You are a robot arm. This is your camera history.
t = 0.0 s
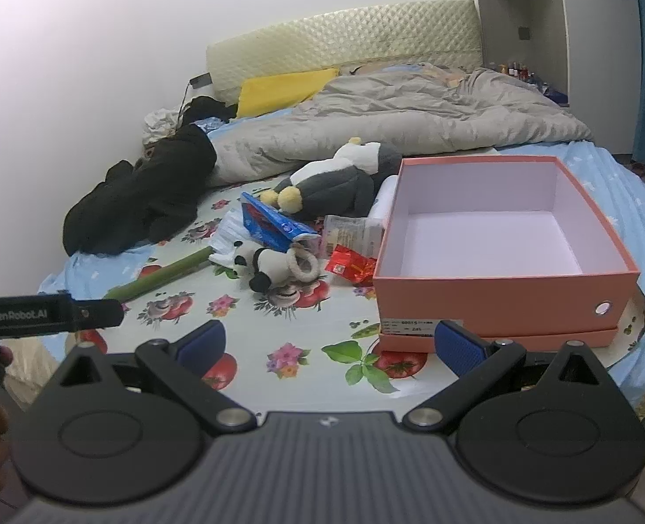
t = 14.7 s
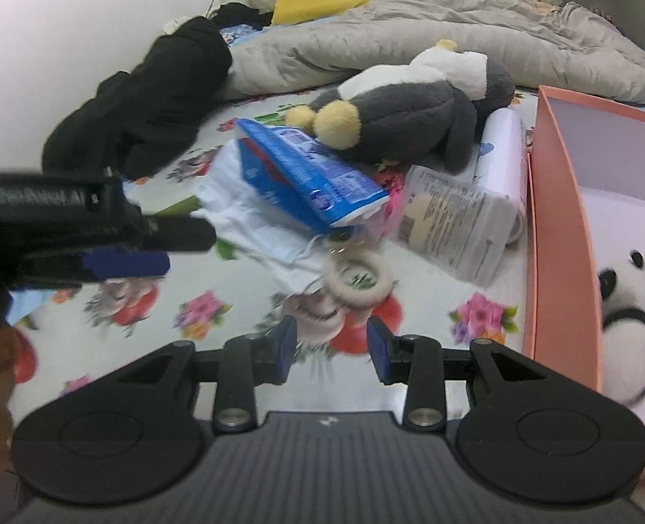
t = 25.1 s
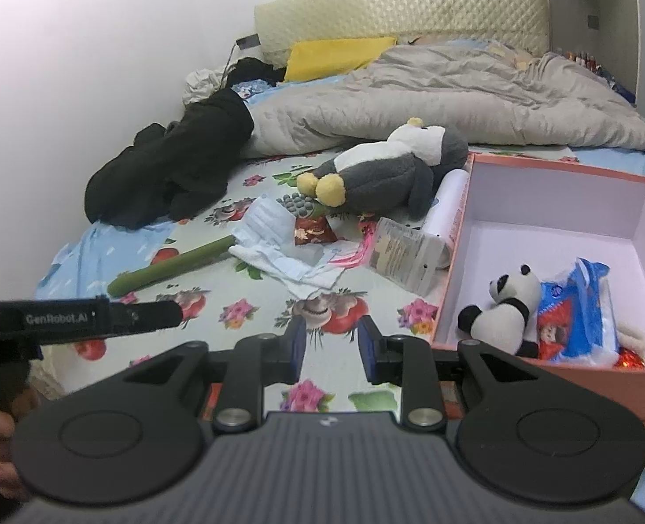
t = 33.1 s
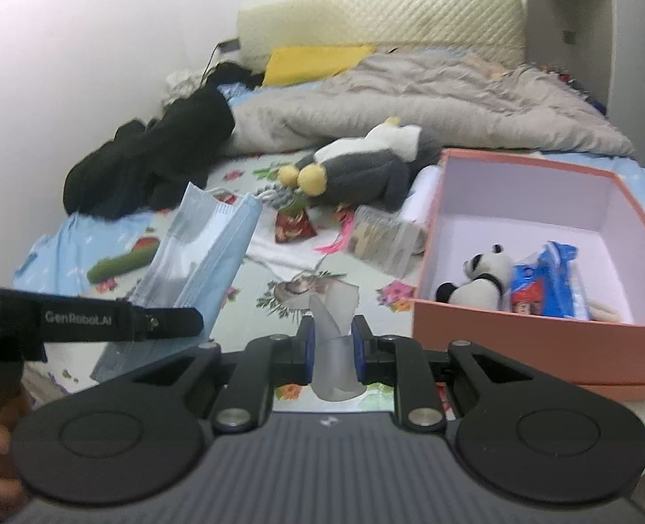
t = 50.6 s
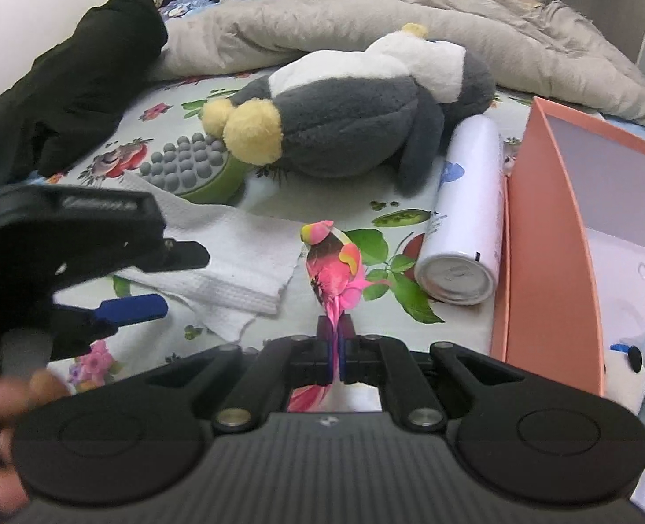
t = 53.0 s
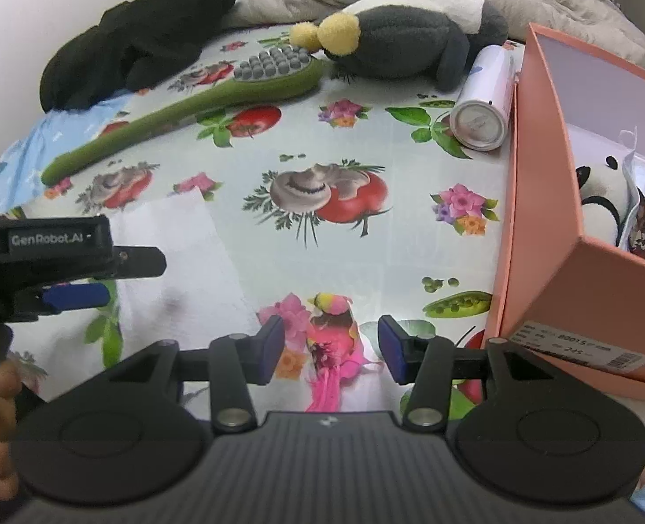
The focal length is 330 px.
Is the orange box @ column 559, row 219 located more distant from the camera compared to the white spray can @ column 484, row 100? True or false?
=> false
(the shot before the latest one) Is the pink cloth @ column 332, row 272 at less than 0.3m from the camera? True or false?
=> true
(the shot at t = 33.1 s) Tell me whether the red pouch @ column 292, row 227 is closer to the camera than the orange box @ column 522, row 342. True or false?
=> false
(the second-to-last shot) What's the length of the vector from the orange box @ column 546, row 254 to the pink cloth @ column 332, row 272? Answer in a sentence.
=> The real-world distance between the orange box @ column 546, row 254 and the pink cloth @ column 332, row 272 is approximately 0.12m.
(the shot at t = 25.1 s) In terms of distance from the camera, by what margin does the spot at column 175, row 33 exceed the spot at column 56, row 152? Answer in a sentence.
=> The range offset of the spot at column 175, row 33 beyond the spot at column 56, row 152 is 0.50m.
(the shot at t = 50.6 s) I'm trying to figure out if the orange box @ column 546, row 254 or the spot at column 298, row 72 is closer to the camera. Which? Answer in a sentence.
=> Looking at the orange box @ column 546, row 254 and the spot at column 298, row 72, the camera sits closer to the orange box @ column 546, row 254.
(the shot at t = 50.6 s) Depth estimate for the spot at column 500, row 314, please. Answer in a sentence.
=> From the lens, the spot at column 500, row 314 is about 0.19m away.
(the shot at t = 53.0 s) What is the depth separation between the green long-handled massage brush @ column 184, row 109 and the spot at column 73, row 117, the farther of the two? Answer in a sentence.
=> Subtracting the depth of the green long-handled massage brush @ column 184, row 109 from that of the spot at column 73, row 117 gives 0.14m.
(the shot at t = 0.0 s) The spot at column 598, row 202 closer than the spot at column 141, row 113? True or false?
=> true
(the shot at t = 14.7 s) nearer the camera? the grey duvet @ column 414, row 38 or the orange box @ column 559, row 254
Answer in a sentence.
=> Between the grey duvet @ column 414, row 38 and the orange box @ column 559, row 254, the one that comes first in depth is the orange box.
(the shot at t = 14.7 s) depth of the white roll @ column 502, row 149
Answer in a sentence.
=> From the lens, the white roll @ column 502, row 149 is about 0.29m away.
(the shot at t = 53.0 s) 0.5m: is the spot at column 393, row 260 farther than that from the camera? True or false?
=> false
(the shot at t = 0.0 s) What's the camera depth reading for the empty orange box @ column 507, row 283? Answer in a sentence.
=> The empty orange box @ column 507, row 283 has a depth from the camera of 0.28m.
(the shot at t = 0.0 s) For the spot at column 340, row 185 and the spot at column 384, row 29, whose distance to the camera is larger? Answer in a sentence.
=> Out of the spot at column 340, row 185 and the spot at column 384, row 29, the one further from the camera is the spot at column 384, row 29.
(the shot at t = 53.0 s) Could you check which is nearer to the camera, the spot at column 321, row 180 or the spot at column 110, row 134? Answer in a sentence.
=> In the comparison between the spot at column 321, row 180 and the spot at column 110, row 134, the closer to the camera is the spot at column 321, row 180.
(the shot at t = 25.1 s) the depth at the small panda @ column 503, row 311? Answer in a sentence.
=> In camera coordinates, the small panda @ column 503, row 311 has a depth of 0.30m.
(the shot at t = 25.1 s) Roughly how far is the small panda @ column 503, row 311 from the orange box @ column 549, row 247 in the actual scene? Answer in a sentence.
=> The actual distance between the small panda @ column 503, row 311 and the orange box @ column 549, row 247 is close to 0.20m.
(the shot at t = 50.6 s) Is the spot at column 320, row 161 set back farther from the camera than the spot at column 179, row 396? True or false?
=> true
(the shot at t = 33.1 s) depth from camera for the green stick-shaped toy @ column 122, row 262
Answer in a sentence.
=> The green stick-shaped toy @ column 122, row 262 lies at roughly 0.53m from the camera.
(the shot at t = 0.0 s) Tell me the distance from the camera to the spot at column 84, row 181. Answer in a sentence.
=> The distance from the camera to the spot at column 84, row 181 is 1.41m.
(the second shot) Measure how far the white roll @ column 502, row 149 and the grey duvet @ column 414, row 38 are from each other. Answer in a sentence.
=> From the white roll @ column 502, row 149 to the grey duvet @ column 414, row 38 it is 0.36m.
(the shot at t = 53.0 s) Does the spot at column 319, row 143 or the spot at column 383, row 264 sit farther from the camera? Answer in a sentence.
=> Between the spot at column 383, row 264 and the spot at column 319, row 143, the one that lies farther from the camera is the spot at column 319, row 143.
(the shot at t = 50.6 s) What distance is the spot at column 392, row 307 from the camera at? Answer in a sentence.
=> From where the picture was taken, the spot at column 392, row 307 is about 0.24m away.
